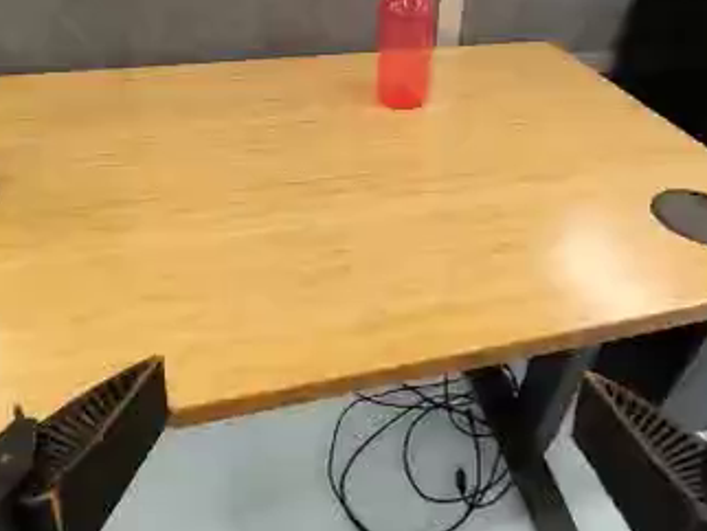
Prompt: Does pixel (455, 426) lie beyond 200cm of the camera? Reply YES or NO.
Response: NO

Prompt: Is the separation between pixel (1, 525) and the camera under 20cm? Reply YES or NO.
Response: YES

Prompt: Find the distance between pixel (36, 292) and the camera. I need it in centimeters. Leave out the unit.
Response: 44.3

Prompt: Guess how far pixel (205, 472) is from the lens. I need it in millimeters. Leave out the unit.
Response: 1011

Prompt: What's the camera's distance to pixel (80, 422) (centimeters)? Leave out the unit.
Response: 14.2

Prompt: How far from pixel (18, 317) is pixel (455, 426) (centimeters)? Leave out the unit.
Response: 86.0

